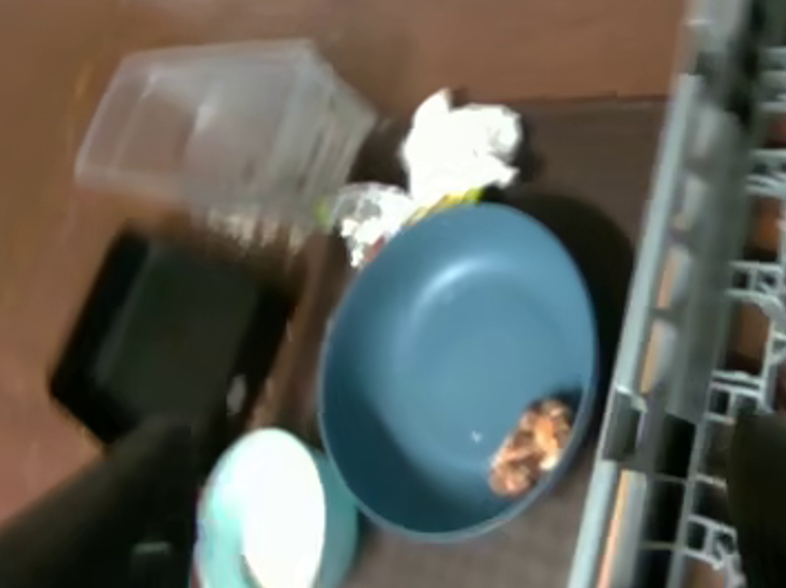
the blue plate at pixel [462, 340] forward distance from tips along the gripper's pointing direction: 34 cm
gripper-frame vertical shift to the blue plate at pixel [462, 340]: down by 22 cm
